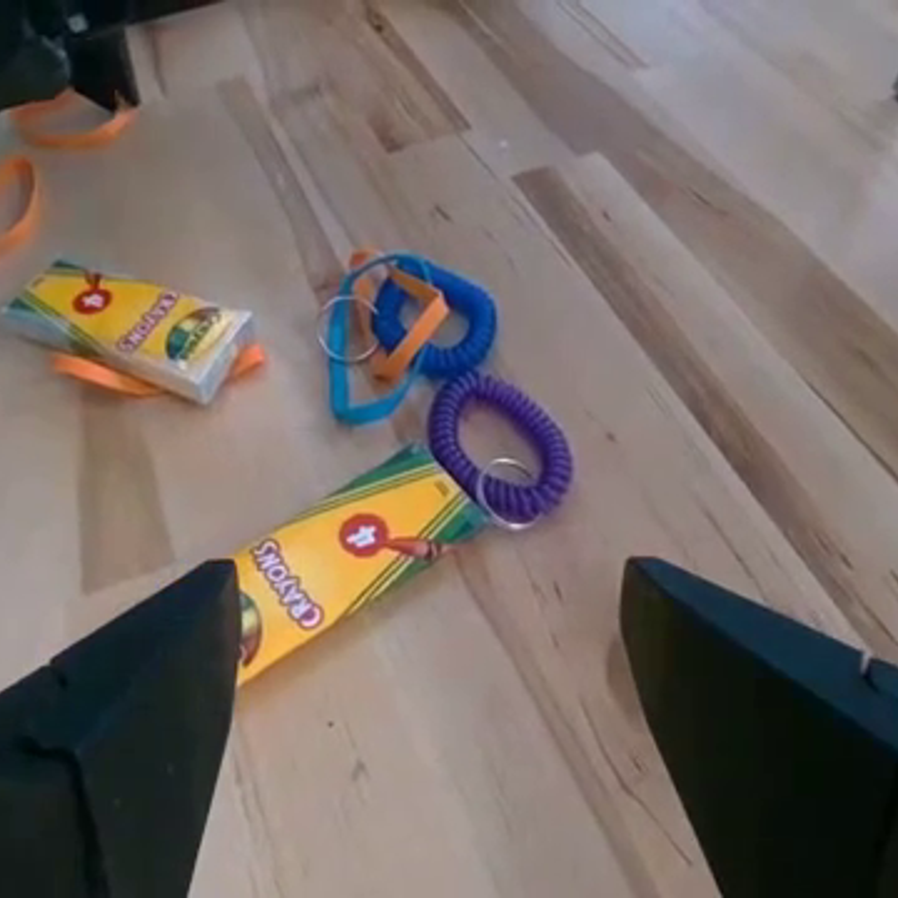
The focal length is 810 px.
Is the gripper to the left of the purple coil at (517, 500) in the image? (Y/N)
Y
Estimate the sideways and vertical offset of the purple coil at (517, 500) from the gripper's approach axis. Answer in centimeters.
3.6 cm to the right and 5.2 cm down
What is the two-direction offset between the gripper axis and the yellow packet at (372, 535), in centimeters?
1.1 cm to the left and 5.8 cm down
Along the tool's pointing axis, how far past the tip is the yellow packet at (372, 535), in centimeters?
approx. 12.9 cm
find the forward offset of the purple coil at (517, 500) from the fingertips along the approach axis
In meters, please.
approx. 0.143 m
